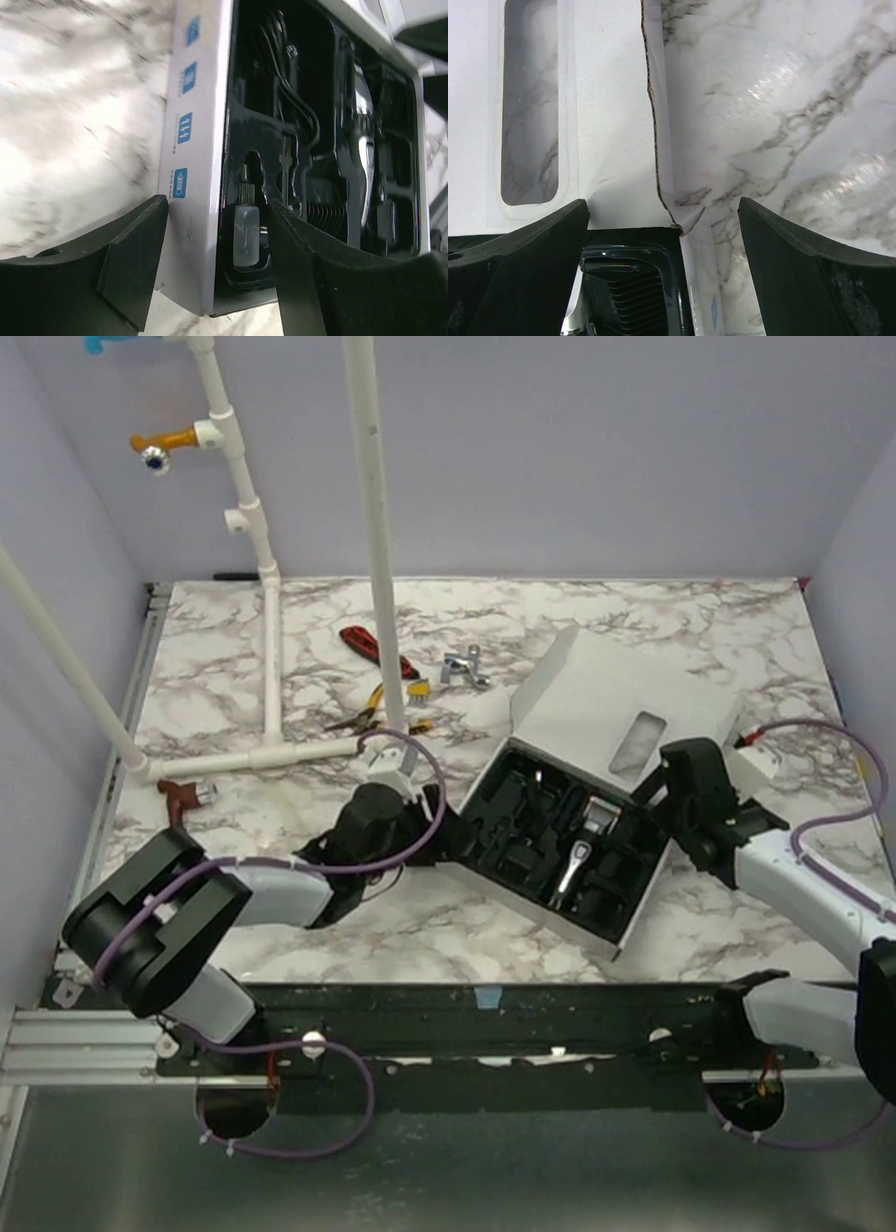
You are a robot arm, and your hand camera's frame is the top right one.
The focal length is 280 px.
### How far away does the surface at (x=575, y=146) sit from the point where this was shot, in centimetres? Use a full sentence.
The distance from the camera to the surface at (x=575, y=146) comes out to 16.2 centimeters.

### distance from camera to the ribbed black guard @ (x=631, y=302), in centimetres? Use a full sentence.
The camera is separated from the ribbed black guard @ (x=631, y=302) by 15.9 centimeters.

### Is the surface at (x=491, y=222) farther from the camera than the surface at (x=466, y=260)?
yes

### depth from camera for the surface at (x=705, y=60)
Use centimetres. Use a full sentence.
The range from the camera to the surface at (x=705, y=60) is 18.3 centimeters.

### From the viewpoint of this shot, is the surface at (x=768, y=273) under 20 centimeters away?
yes

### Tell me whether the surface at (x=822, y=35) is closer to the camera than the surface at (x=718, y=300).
yes

